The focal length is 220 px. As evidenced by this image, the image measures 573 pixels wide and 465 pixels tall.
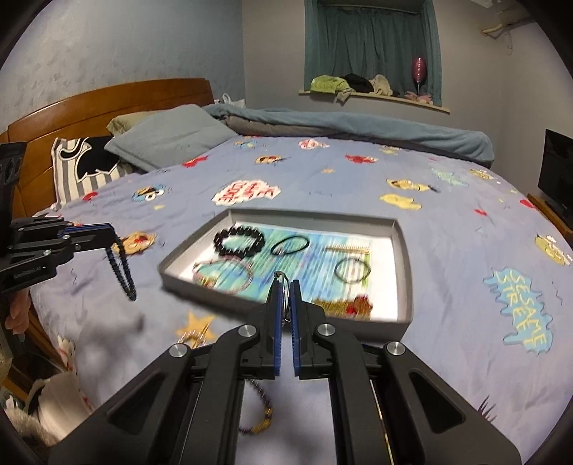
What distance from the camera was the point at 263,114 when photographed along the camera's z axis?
1.217 metres

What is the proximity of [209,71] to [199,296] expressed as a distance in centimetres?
213.7

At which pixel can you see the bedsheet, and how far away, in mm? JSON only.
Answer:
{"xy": [448, 229], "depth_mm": 326}

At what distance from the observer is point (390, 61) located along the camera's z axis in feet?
6.036

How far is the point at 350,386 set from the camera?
2.00 inches

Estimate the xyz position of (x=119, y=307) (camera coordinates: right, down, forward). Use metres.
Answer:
(-0.224, 0.099, 0.227)

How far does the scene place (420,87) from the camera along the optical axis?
5.959 ft

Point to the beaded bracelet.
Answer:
(120, 267)

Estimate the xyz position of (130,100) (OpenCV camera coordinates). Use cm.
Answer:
(-95.1, -83.8, 93.2)

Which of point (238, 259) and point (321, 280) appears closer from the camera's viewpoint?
point (321, 280)

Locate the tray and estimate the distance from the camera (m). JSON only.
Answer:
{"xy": [401, 236], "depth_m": 0.263}

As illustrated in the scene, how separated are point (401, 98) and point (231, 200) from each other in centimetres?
220.4

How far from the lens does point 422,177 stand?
576mm

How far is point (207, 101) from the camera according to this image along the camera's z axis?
155.4 centimetres

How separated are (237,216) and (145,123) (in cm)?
90.8

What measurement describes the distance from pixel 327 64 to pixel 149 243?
2682 mm

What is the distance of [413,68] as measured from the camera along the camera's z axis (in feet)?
5.637

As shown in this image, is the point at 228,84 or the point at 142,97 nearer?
the point at 142,97

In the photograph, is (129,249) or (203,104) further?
(203,104)

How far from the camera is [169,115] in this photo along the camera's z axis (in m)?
0.968
